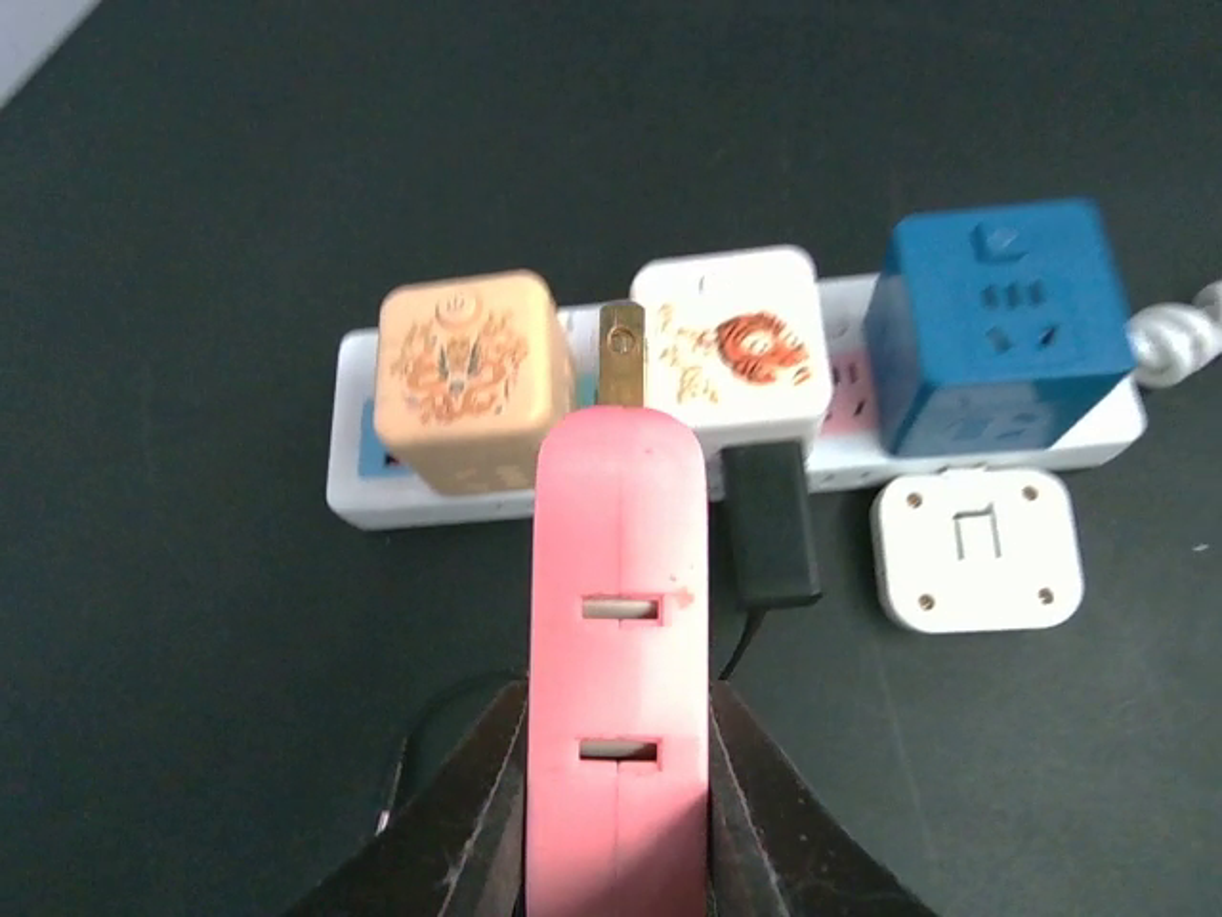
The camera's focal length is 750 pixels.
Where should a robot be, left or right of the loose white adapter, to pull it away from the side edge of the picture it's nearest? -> left
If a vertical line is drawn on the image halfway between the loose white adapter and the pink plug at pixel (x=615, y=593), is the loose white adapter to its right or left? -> right
